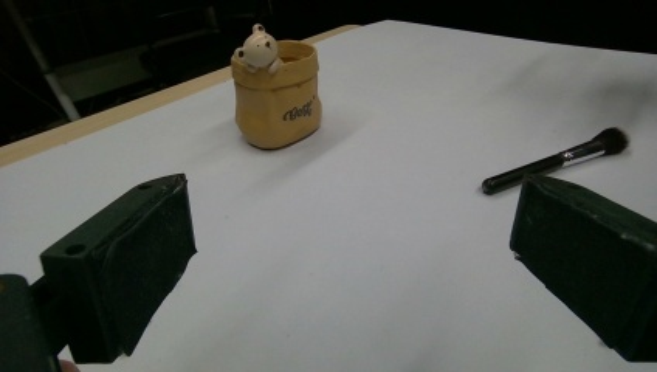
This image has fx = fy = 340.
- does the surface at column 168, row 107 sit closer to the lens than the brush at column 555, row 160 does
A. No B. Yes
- A.
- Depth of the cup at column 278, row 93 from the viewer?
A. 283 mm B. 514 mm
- A.
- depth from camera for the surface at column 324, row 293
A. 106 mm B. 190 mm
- B.
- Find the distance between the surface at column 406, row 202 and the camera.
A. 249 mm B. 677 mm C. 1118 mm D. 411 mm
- A.
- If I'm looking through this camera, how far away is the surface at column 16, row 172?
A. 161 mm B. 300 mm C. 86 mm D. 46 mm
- B.
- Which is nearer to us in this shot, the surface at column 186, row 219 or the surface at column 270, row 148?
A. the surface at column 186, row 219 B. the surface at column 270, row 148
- A.
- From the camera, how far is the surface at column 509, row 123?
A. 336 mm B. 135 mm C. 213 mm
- A.
